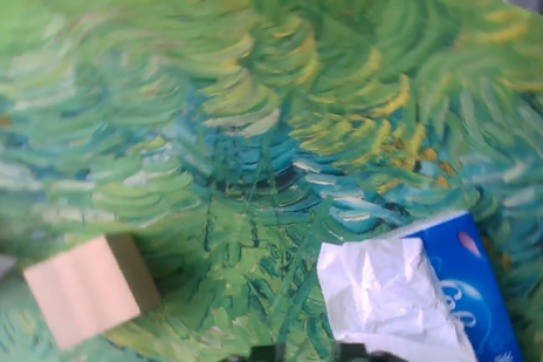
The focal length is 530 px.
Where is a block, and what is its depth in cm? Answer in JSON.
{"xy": [93, 286], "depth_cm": 35.0}
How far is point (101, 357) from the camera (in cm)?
40.5
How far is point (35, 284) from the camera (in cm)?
34.9
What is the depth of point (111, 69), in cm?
40.7
